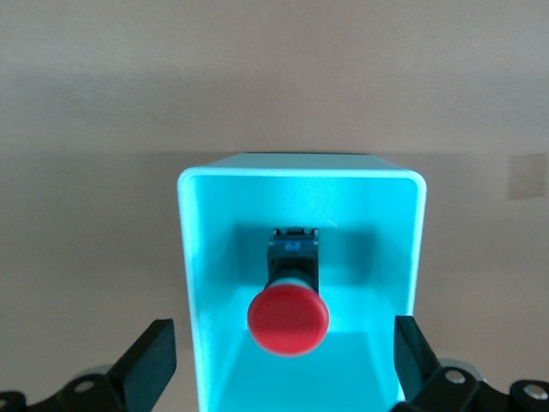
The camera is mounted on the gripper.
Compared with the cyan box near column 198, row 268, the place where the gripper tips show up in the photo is lower.
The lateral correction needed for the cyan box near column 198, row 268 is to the left.
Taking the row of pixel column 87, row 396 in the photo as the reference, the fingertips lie above it.
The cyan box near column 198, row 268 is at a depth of 0.18 metres.
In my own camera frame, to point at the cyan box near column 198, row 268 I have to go up.
